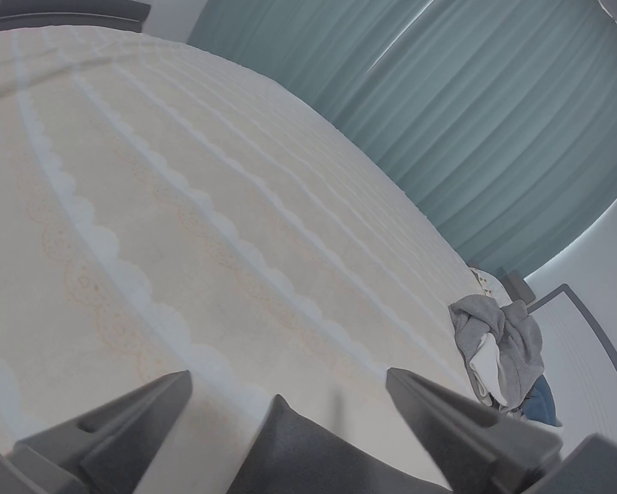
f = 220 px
Pixel column 443, row 235 lies at roughly 4.5 feet from the camera.
Pixel column 264, row 374 and pixel column 334, row 89 are 5.3 feet apart.
The range from the camera to pixel column 350, row 99 is 4.2 feet.
